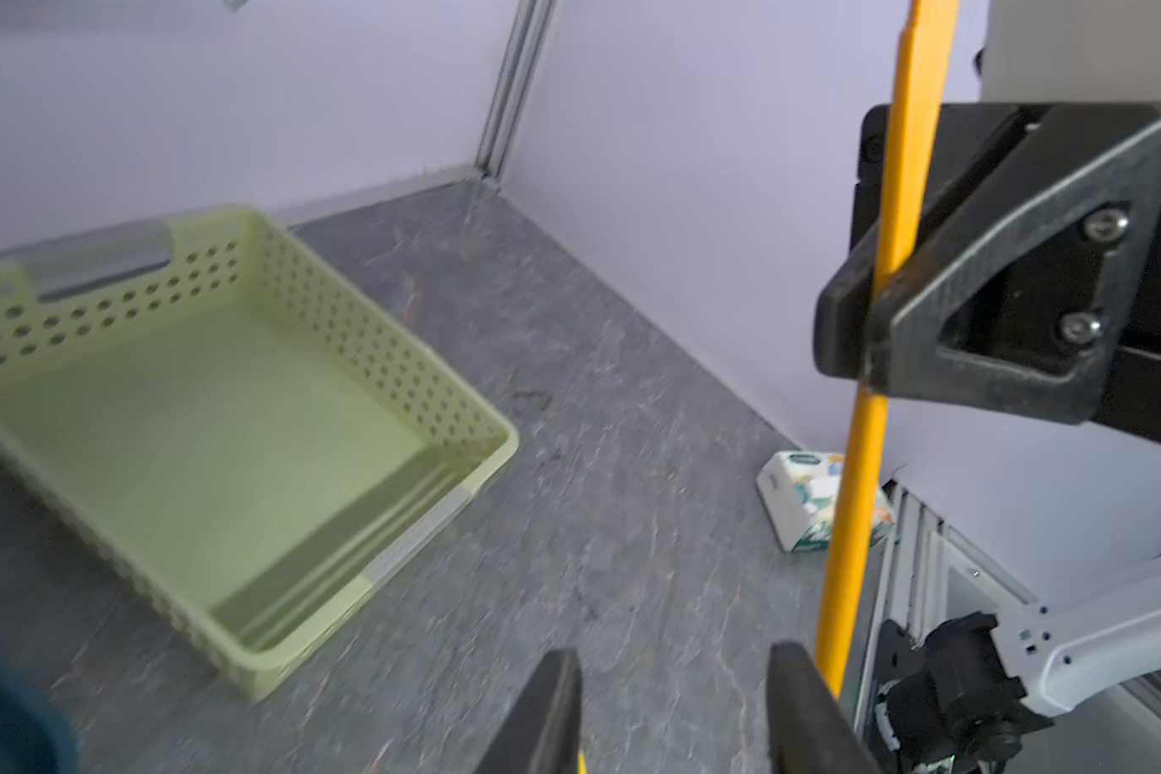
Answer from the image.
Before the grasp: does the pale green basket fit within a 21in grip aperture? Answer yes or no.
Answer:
Yes.
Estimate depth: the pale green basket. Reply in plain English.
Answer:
Approximately 16.6in.
